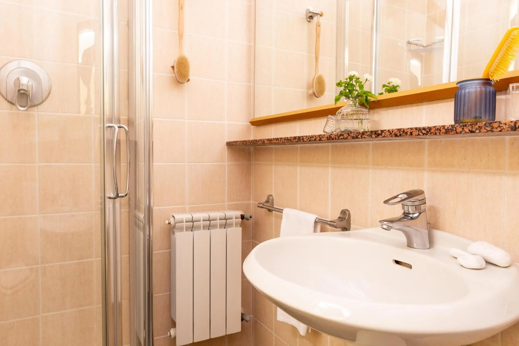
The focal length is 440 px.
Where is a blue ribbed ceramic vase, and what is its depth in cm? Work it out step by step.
Pixel: (475, 101)
Edges: (464, 123), (486, 78)
Span in the image = √((486 − 464)² + (123 − 78)²) = 50 px
True span ≈ 10.6 cm
Depth = focal length × true span ÷ span in the image = 440 × 10.6 ÷ 50 = 93.3 cm
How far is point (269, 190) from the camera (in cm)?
181.9
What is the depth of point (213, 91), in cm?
185.4
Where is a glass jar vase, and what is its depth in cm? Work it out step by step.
Pixel: (352, 117)
Edges: (336, 132), (364, 107)
Span in the image = √((364 − 336)² + (132 − 107)²) = 38 px
True span ≈ 10.9 cm
Depth = focal length × true span ÷ span in the image = 440 × 10.9 ÷ 38 = 126.2 cm
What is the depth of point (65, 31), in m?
1.07
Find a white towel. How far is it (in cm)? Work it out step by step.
Pixel: (296, 228)
Edges: (298, 210), (300, 333)
Span in the image = √((300 − 298)² + (333 − 210)²) = 123 px
True span ≈ 42.4 cm
Depth = focal length × true span ÷ span in the image = 440 × 42.4 ÷ 123 = 151.7 cm
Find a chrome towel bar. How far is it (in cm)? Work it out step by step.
Pixel: (333, 223)
Edges: (258, 203), (351, 223)
Span in the image = √((351 − 258)² + (223 − 203)²) = 95 px
True span ≈ 29.6 cm
Depth = focal length × true span ÷ span in the image = 440 × 29.6 ÷ 95 = 137.1 cm
